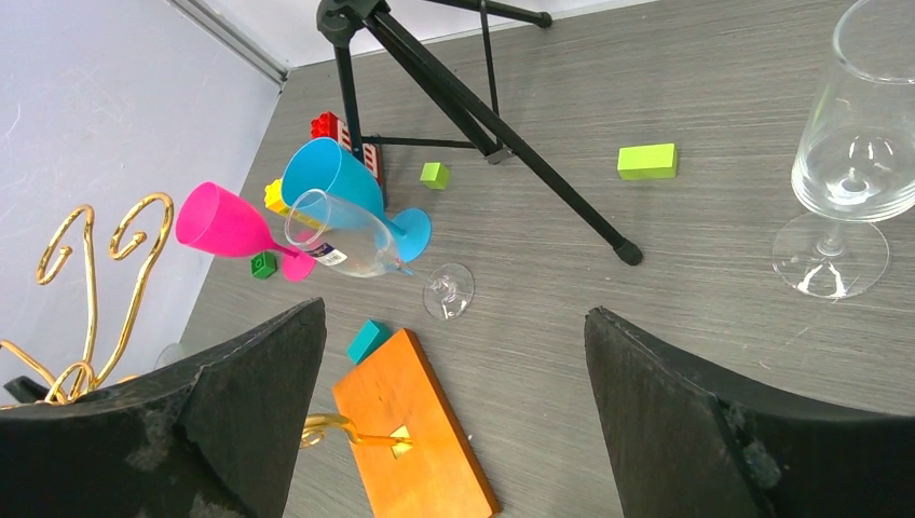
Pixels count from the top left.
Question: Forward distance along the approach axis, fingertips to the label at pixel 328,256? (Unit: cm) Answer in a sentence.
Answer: For the fingertips to be even with the label at pixel 328,256, the arm must advance 15.6 cm.

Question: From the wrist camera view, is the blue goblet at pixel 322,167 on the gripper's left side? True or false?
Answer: true

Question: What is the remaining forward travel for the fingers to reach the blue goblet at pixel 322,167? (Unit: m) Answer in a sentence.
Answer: In the gripper's forward direction, the gap from the tips to the blue goblet at pixel 322,167 measures 0.318 m.

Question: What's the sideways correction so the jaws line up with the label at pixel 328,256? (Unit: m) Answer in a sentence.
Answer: With respect to the gripper tips, the lateral displacement of the label at pixel 328,256 is 0.102 m left.

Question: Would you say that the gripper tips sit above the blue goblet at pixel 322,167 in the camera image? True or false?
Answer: False.

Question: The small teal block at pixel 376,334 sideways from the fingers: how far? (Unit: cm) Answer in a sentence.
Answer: The left/right displacement of the small teal block at pixel 376,334 relative to the tool tip is 9.5 cm left.

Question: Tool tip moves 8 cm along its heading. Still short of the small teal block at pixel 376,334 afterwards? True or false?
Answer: true

